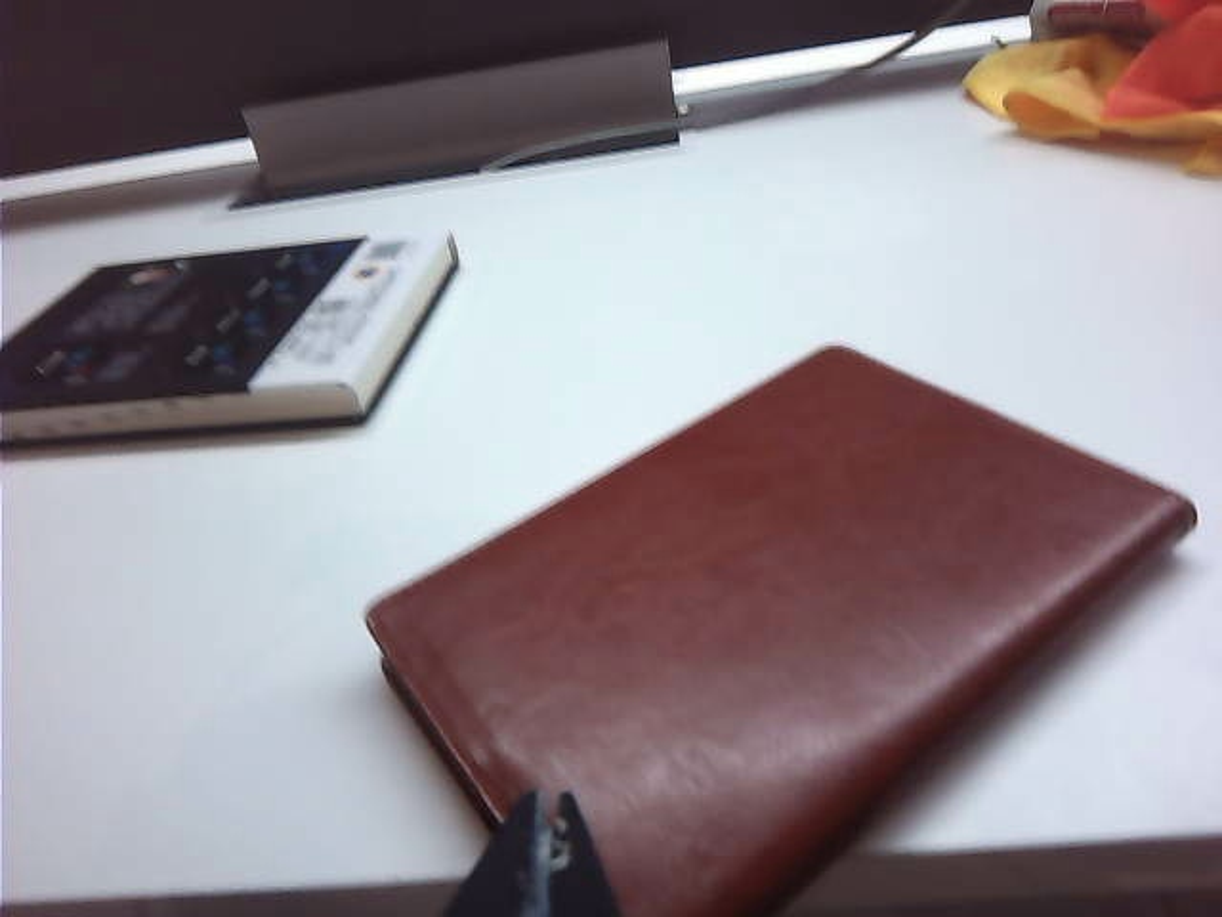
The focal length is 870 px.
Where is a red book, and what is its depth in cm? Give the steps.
Location: (783, 612)
Opposite edges: (481, 812), (1098, 460)
Size in the image = √((1098 − 481)² + (812 − 460)²) = 710 px
True size ≈ 21.6 cm
Depth = focal length × true size ÷ size in the image = 870 × 21.6 ÷ 710 = 26.5 cm
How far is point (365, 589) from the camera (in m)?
0.32
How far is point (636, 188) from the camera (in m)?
0.60
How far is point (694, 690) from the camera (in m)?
0.23
